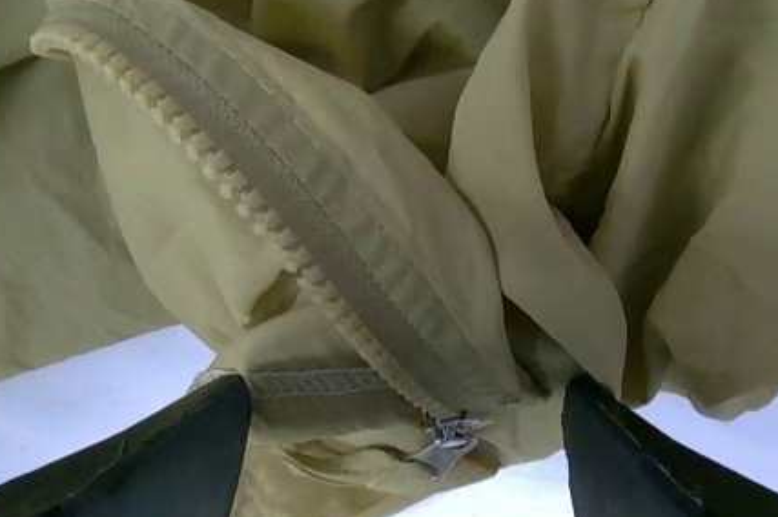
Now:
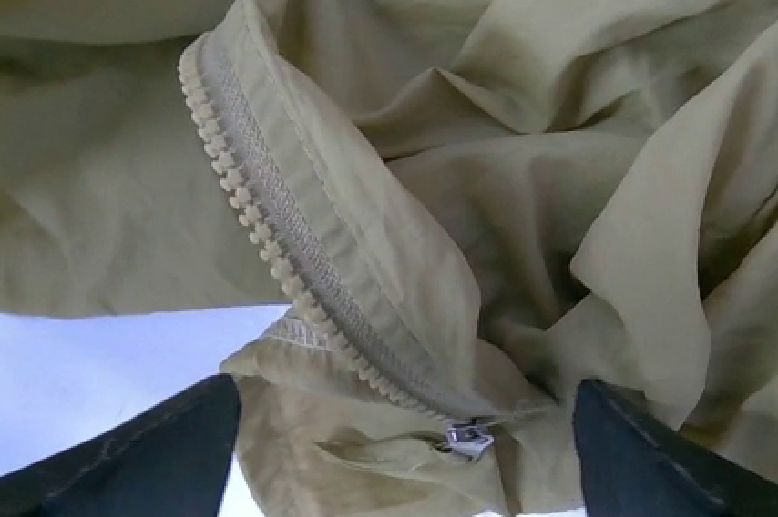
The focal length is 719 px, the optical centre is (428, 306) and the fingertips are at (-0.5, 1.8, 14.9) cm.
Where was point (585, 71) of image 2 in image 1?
[383, 13]
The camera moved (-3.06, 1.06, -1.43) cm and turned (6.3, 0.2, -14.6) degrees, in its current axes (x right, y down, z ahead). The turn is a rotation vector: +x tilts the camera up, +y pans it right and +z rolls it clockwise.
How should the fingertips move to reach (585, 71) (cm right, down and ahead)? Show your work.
Match in image 1: (383, 13)
Lens distortion: small
Without the rotation = (383, 13) rotated by (-6.3, -0.2, 14.6) degrees = (445, 99)
Parallax in x = 445 − 585 = -140 px
Pixels from centre = 445 − 428 = 17 px
Depth = (focal length × move right − pixels from centre × move ahead) / parallax = (719 × (-3.06) − 17 × (-1.43)) / (-140) = (-2200.14 − (-24.31)) / (-140) = -2175.83 / (-140) = 15.5 cm
Right of the camera = (x − centre x) × depth / focal length = (585 − 428) × 15.5 / 719 = 3.4 cm
Down from the camera = (y − centre y) × depth / focal length = (71 − 306) × 15.5 / 719 = -5.1 cm
Offset = (right, down, depth) − fingertips = (3.4, -5.1, 15.5) − (-0.5, 1.8, 14.9) = (3.9, -6.9, 0.6) cm
Would closing now pinch that exact spot? no
